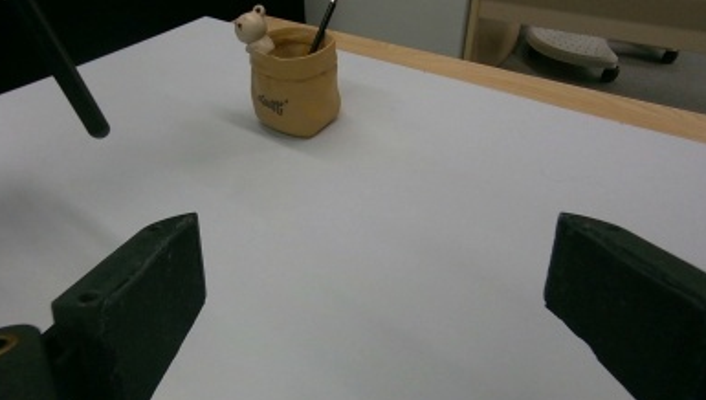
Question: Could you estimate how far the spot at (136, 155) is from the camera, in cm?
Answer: The camera is 36.0 cm from the spot at (136, 155).

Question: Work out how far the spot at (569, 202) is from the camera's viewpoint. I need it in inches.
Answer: Around 11.7 in.

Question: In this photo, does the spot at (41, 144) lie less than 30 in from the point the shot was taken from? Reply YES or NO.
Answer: YES

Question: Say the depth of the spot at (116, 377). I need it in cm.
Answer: About 6.0 cm.

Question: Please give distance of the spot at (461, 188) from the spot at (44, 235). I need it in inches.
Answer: It comes to 12.5 in.

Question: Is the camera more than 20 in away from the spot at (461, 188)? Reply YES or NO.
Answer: NO

